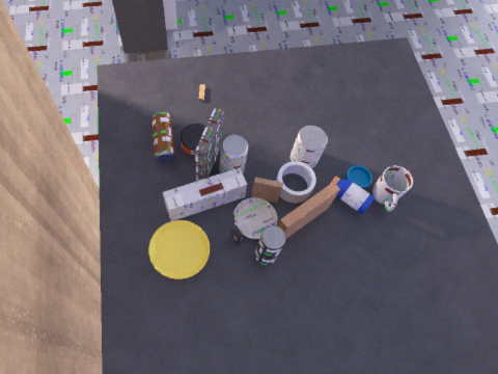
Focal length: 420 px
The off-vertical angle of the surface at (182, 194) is 90°.
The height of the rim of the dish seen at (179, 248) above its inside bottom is 1.7 centimeters.
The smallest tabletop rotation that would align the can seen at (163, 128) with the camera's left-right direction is 80°.
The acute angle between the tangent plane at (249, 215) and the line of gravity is 90°.
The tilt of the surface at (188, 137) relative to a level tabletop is 2°.
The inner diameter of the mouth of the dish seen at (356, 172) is 5.8 centimeters.
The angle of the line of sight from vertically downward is 26°.
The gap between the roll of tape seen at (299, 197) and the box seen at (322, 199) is 2.8 centimeters.
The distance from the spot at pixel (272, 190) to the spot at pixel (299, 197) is 8.1 centimeters.
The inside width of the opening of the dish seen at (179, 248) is 14.2 centimeters.
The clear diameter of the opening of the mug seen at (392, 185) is 6.8 centimeters.
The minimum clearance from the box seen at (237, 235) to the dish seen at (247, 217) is 0.9 centimeters.
